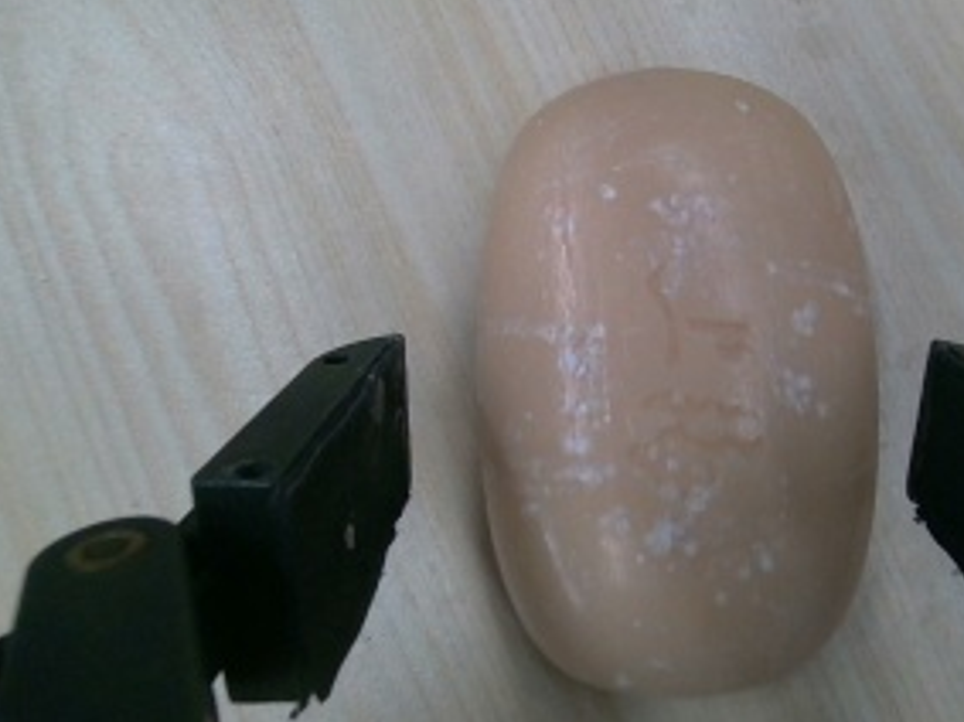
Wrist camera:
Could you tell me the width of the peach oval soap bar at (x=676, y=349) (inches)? 2.2 in
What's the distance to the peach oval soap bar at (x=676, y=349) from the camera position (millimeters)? 99 mm
